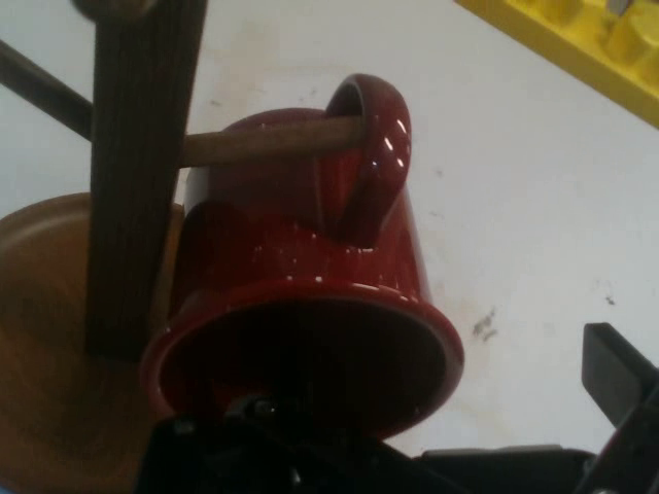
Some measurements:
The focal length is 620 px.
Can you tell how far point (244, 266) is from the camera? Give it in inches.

Roughly 7 in.

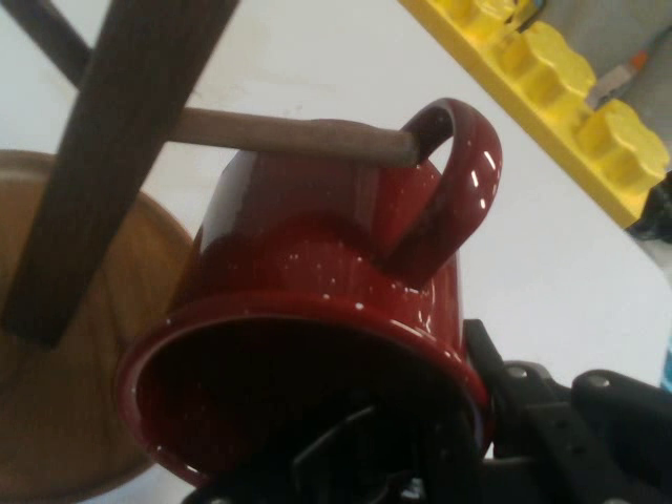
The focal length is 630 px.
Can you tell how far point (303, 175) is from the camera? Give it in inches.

Roughly 6 in.

